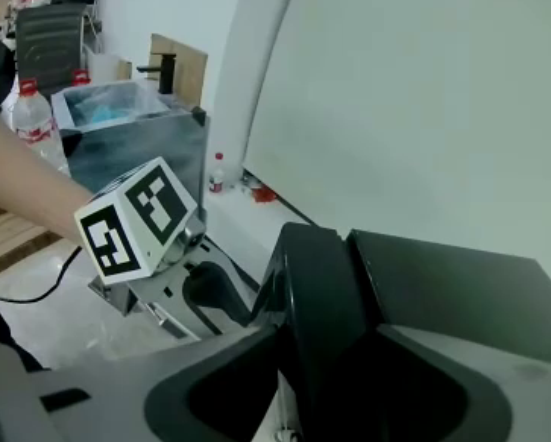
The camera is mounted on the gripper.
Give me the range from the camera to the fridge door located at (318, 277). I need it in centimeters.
The camera is separated from the fridge door located at (318, 277) by 11.8cm.
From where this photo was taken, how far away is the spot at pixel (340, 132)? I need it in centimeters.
Relative to the camera, the spot at pixel (340, 132) sits at a depth of 76.0cm.
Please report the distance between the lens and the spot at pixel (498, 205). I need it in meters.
The spot at pixel (498, 205) sits 0.486m from the camera.
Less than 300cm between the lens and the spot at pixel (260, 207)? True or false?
True
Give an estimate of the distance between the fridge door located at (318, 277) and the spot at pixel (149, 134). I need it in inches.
The distance of the fridge door located at (318, 277) from the spot at pixel (149, 134) is about 33.1in.
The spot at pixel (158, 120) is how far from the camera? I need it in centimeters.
The depth of the spot at pixel (158, 120) is 73.8cm.
